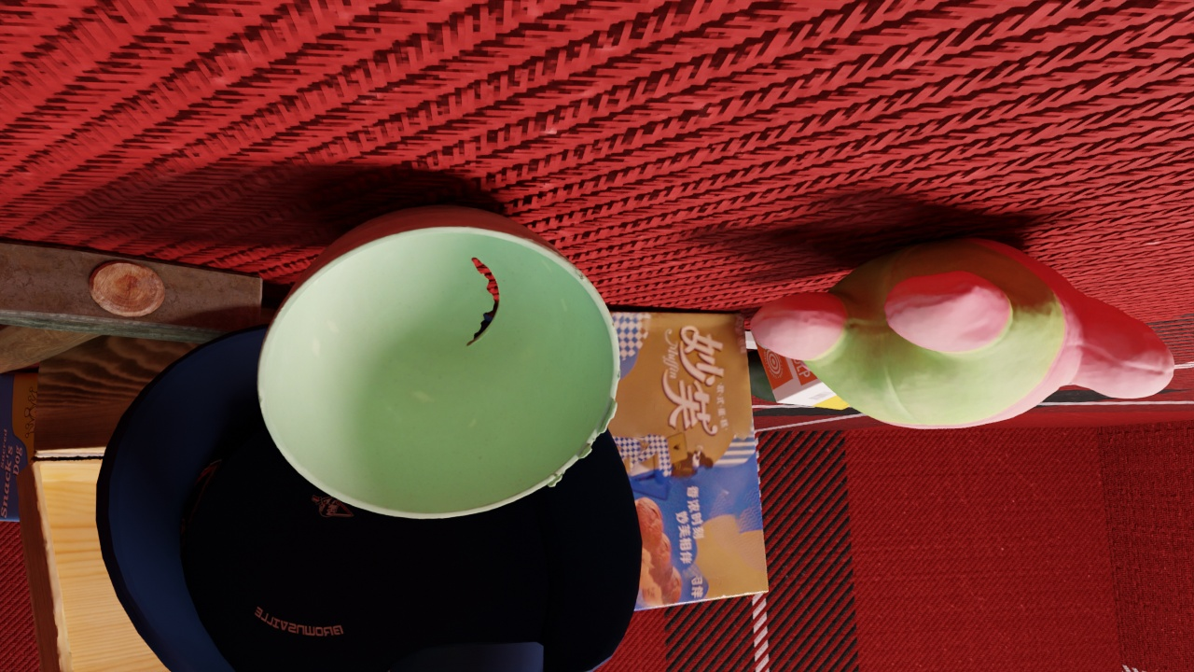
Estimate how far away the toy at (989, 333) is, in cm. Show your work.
Edges: (753, 320), (1172, 375)
Physical span ≈ 22.6 cm
Span in the image = √((1172 - 753)² + (375 - 320)²) = 423 px
Focal length ≈ 860 px
Depth = focal length · physical span / span in the image = 860 · 22.6 / 423 = 45.9 cm
